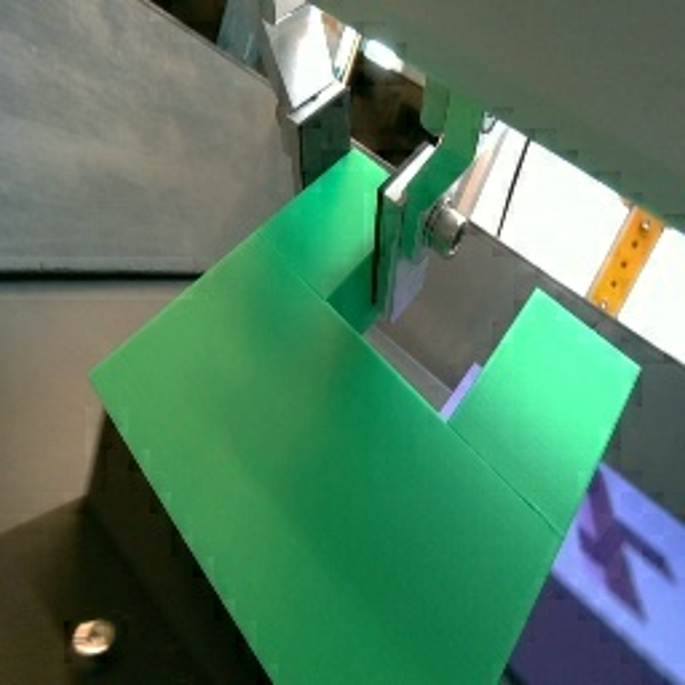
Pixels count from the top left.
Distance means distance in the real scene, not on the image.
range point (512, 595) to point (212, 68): 49.8 centimetres
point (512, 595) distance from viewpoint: 8.3 centimetres
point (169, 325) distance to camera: 11.1 centimetres
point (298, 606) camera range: 8.2 centimetres
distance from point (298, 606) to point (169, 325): 6.3 centimetres
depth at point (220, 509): 9.0 centimetres
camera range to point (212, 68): 46.5 centimetres
